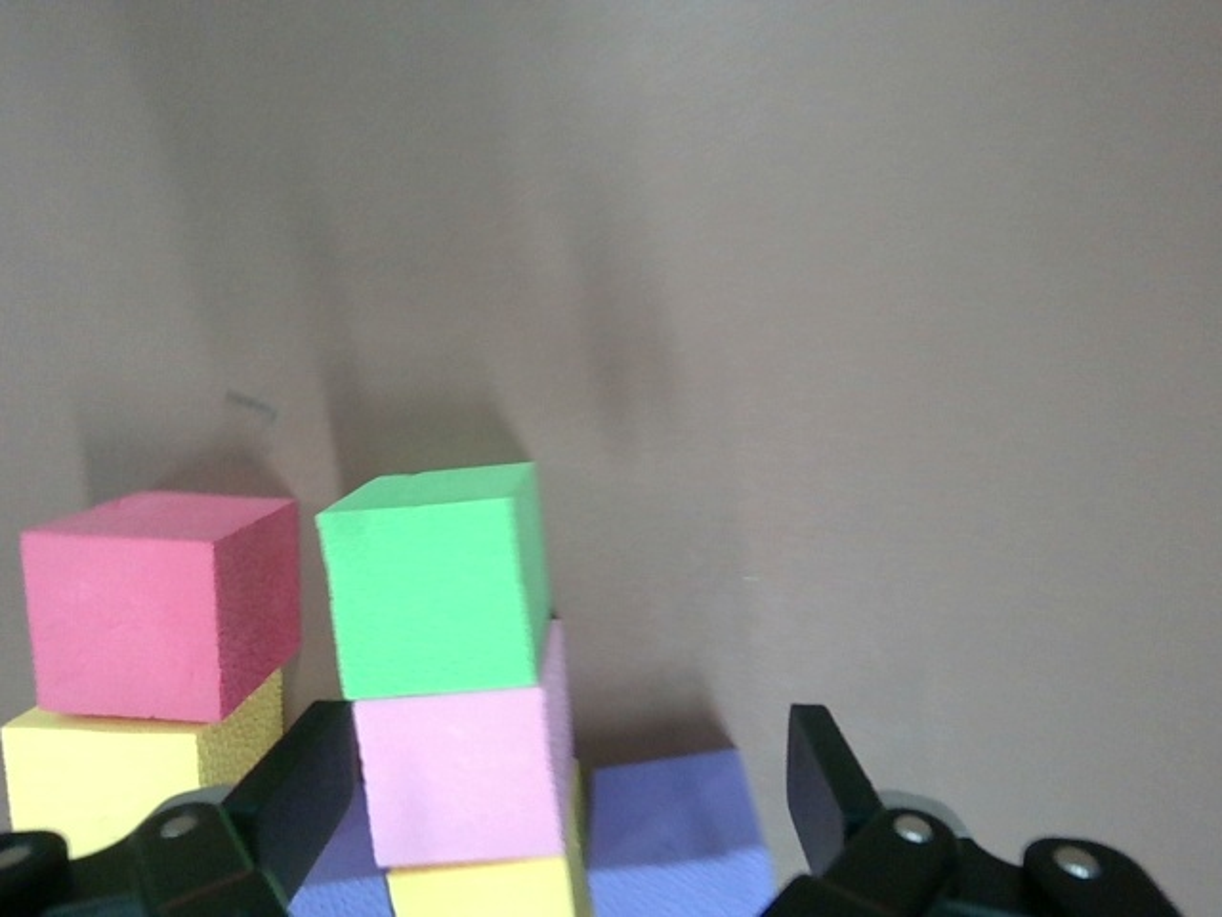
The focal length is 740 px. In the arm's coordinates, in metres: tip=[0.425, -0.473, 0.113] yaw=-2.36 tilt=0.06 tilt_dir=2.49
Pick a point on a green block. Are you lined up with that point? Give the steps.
Green block: pixel (434, 554)
Going straight down, the gripper lands at: (587, 581)
Offset right in the picture ≈ -0.043 m
Offset up in the picture ≈ 0.029 m
Picture right, in the arm's axes = (cos(yaw), sin(yaw)) = (cos(-2.36), sin(-2.36)) = (-0.710, -0.704)
Picture up, in the arm's axes = (-sin(yaw), cos(yaw)) = (0.704, -0.710)
Move = offset right * picture right + offset up * picture up = -0.043 * (-0.710, -0.704) + 0.029 * (0.704, -0.710) = (0.051, 0.010) m
New position = tip + move = (0.425, -0.473) + (0.051, 0.010) = (0.476, -0.463) m
Distance to move = sqrt(0.051^2 + 0.010^2) = 0.052 m
Lined up (within 0.02 m)? 0.052 >= 0.02, so no
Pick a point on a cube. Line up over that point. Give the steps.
Cube: pixel (676, 845)
Going straight down, the gripper lands at: (587, 581)
Offset right in the picture ≈ 0.029 m
Offset up in the picture ≈ -0.076 m
Picture right, in the arm's axes = (cos(yaw), sin(yaw)) = (cos(-2.36), sin(-2.36)) = (-0.710, -0.704)
Picture up, in the arm's axes = (-sin(yaw), cos(yaw)) = (0.704, -0.710)
Move = offset right * picture right + offset up * picture up = 0.029 * (-0.710, -0.704) + (-0.076) * (0.704, -0.710) = (-0.074, 0.034) m
New position = tip + move = (0.425, -0.473) + (-0.074, 0.034) = (0.351, -0.439) m
Distance to move = sqrt((-0.074)^2 + 0.034^2) = 0.081 m
Lined up before the move (within 0.02 m)? 0.081 >= 0.02, so no
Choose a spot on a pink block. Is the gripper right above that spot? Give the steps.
Pink block: pixel (163, 597)
Going straight down, the gripper lands at: (587, 581)
Offset right in the picture ≈ -0.127 m
Offset up in the picture ≈ 0.016 m, ignoring height (the point only appears below the landing spot because of the viewpoint)
Picture right, in the arm's axes = (cos(yaw), sin(yaw)) = (cos(-2.36), sin(-2.36)) = (-0.710, -0.704)
Picture up, in the arm's axes = (-sin(yaw), cos(yaw)) = (0.704, -0.710)
Move = offset right * picture right + offset up * picture up = -0.127 * (-0.710, -0.704) + 0.016 * (0.704, -0.710) = (0.101, 0.078) m
New position = tip + move = (0.425, -0.473) + (0.101, 0.078) = (0.526, -0.395) m
Distance to move = sqrt(0.101^2 + 0.078^2) = 0.128 m
Lined up (within 0.02 m)? 0.128 >= 0.02, so no
